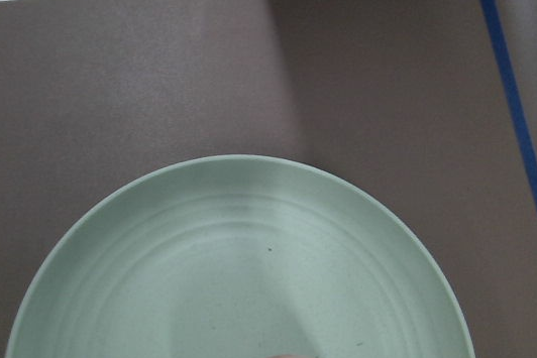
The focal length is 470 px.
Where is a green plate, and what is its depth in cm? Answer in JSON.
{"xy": [220, 264], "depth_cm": 25.3}
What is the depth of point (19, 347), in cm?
21.4
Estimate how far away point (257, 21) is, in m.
0.290
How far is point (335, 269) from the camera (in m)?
0.258
